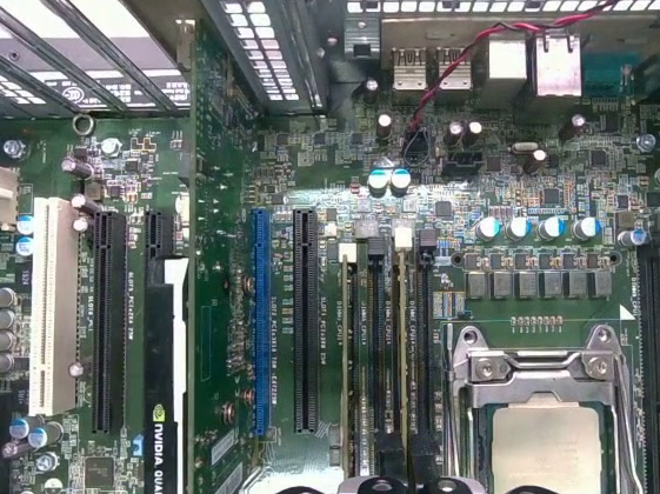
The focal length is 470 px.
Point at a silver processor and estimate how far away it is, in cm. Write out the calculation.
Location: (547, 446)
Opposite edges: (492, 448), (600, 448)
Apparent size = 600 - 492 = 108 px
Actual size ≈ 4.3 cm
Depth = focal length * actual size / apparent size = 470 * 4.3 / 108 = 18.7 cm
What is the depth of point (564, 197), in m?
0.196
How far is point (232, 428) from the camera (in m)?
0.153
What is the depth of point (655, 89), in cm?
18.8
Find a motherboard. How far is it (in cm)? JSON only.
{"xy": [530, 198], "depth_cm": 19.6}
